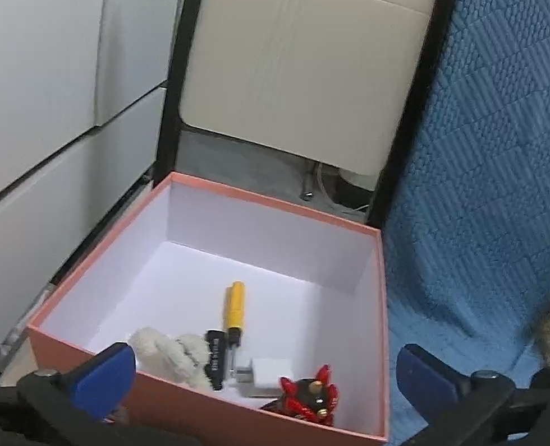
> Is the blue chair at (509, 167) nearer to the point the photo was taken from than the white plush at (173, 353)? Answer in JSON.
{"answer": false}
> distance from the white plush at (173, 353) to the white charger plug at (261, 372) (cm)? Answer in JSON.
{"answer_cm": 10.6}
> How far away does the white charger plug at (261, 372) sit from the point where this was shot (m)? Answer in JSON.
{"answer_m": 0.433}
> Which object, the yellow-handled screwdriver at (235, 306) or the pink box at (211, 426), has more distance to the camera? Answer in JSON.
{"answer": "yellow-handled screwdriver"}
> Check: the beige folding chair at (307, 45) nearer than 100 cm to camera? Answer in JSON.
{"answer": true}
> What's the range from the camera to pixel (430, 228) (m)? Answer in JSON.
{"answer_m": 0.582}
